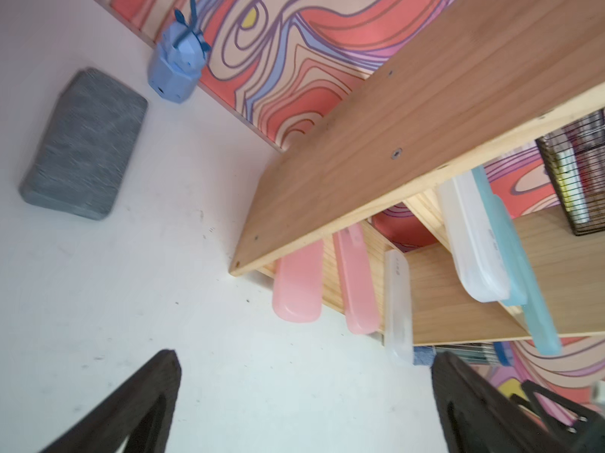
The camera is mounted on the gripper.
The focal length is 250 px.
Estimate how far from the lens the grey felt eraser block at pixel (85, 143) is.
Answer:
272 mm
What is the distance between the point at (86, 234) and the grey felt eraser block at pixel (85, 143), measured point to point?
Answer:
89 mm
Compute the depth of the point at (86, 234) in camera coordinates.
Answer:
277 mm
